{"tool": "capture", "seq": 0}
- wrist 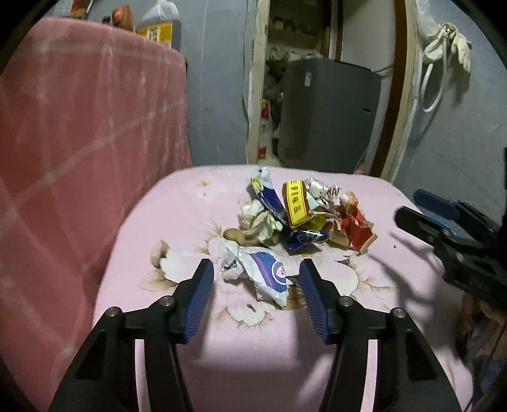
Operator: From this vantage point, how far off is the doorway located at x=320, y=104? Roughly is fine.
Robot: 91 centimetres
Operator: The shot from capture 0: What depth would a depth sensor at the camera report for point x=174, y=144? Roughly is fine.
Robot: 43 centimetres
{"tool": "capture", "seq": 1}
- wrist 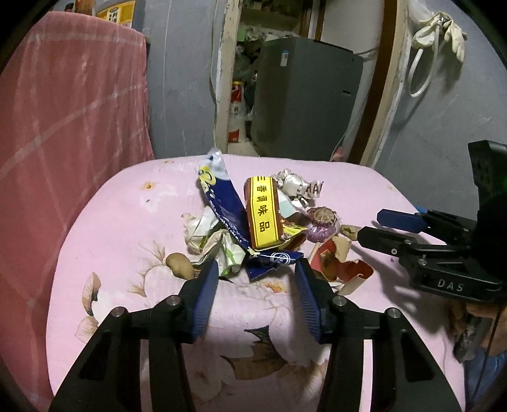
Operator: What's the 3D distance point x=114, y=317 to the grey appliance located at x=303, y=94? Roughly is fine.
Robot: 111 centimetres
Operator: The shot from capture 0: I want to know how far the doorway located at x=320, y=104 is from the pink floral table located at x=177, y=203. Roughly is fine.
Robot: 101 centimetres
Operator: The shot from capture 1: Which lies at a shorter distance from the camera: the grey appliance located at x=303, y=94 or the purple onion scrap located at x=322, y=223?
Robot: The purple onion scrap
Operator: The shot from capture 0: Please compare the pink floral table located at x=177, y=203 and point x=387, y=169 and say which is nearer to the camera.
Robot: The pink floral table located at x=177, y=203
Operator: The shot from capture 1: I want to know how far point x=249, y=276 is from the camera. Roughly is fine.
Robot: 12 centimetres
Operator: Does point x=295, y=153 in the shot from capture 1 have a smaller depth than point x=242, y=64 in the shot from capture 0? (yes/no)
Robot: No
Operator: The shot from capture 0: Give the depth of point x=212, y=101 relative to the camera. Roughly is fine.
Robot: 55 centimetres
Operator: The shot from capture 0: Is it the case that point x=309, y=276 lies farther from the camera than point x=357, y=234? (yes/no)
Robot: No
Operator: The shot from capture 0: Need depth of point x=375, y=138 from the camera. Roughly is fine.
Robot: 103 centimetres
